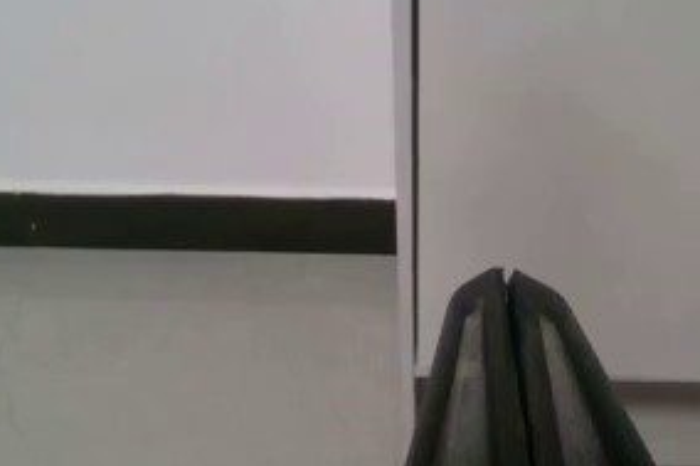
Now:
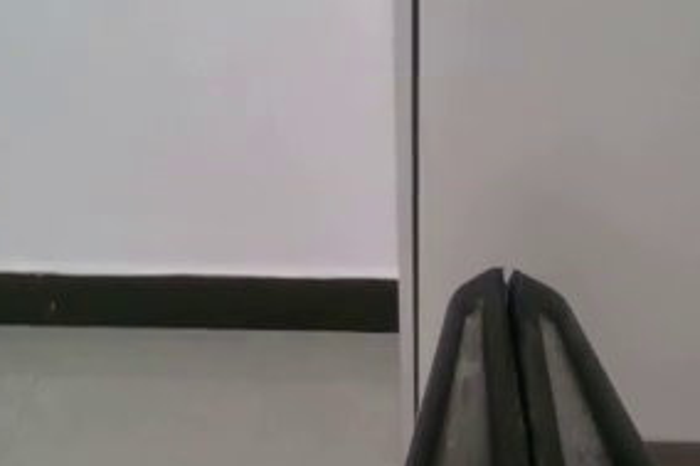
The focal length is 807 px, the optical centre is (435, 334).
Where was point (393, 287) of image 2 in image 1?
[390, 207]
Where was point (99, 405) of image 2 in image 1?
[85, 332]
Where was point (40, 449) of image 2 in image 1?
[25, 379]
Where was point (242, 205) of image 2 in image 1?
[229, 121]
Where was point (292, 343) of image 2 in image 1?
[285, 267]
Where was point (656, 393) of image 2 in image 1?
[669, 334]
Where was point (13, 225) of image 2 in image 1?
out of view
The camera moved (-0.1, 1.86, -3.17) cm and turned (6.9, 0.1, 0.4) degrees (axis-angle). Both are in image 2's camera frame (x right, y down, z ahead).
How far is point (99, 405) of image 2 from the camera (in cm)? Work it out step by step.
Same point in image 1: (85, 332)
Lens distortion: small
Corrected for the turn = (85, 332) rotated by (-6.9, -0.1, -0.4) degrees = (81, 432)
Disparity in y = 432 − 405 = 27 px
Pixels from centre = 432 − 334 = 98 px
Depth = (focal length × move down − pixels from centre × move ahead) ÷ disparity = (807 × 1.86 − 98 × (-3.17)) ÷ 27 = (1501.02 − (-310.66)) ÷ 27 = 1811.68 ÷ 27 = 67.1 cm
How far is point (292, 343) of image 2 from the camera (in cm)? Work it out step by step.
Same point in image 1: (285, 267)
Lens distortion: small
Corrected for the turn = (285, 267) rotated by (-6.9, -0.1, -0.4) degrees = (284, 365)
Disparity in y = 365 − 343 = 22 px
Pixels from centre = 365 − 334 = 31 px
Depth = (focal length × move down − pixels from centre × move ahead) ÷ disparity = (807 × 1.86 − 31 × (-3.17)) ÷ 22 = (1501.02 − (-98.27)) ÷ 22 = 1599.29 ÷ 22 = 72.7 cm
